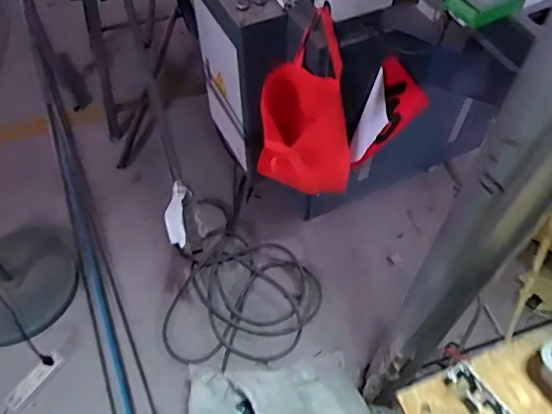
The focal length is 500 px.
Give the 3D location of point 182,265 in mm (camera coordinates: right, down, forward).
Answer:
(-337, 212, 1831)

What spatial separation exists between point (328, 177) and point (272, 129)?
0.668ft

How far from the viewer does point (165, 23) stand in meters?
2.356

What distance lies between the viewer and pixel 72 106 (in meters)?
2.293

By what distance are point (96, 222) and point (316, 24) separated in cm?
124.6

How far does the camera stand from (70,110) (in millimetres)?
2290

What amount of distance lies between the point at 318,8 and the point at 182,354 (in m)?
1.159

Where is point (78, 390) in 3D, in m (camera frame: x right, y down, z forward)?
(-0.633, 0.588, 1.646)

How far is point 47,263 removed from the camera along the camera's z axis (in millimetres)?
1818

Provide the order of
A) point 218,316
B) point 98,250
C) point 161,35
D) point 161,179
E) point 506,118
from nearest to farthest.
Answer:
point 506,118, point 218,316, point 98,250, point 161,179, point 161,35

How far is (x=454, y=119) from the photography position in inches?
66.57

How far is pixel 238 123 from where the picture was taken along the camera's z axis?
62.20 inches

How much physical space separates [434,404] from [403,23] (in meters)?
0.861

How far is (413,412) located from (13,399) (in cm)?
140.8

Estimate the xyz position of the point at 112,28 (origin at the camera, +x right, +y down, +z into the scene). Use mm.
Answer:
(-640, -703, 2009)

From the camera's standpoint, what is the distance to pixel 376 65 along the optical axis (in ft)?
4.179

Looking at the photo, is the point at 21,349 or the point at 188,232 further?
the point at 21,349

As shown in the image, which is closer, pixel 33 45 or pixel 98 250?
pixel 98 250

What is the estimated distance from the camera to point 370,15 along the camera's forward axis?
3.775 ft

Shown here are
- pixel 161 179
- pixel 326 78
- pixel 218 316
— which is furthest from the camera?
pixel 161 179

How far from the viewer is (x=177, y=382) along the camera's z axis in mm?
1628

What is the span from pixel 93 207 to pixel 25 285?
409 millimetres

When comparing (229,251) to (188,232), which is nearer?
(188,232)
